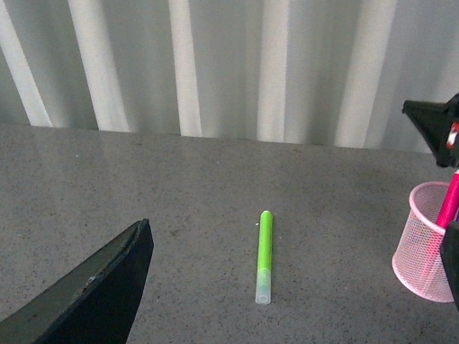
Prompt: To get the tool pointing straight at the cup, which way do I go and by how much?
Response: 160 mm right, 189 mm down.

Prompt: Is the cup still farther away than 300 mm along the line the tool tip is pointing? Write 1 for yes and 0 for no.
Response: 0

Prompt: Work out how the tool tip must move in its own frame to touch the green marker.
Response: 3 mm left, 236 mm down, 230 mm forward.

